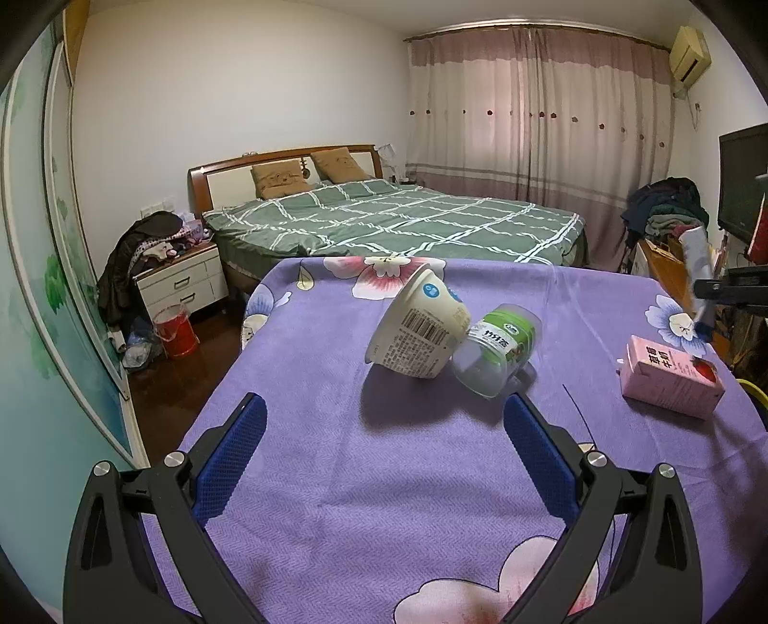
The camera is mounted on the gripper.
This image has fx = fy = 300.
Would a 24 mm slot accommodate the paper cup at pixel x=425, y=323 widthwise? No
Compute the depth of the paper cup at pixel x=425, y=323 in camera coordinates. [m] Approx. 0.20 m
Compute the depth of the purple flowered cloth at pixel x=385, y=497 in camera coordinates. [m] Approx. 0.15 m
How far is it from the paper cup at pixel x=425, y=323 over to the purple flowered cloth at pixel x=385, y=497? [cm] Approx. 11 cm
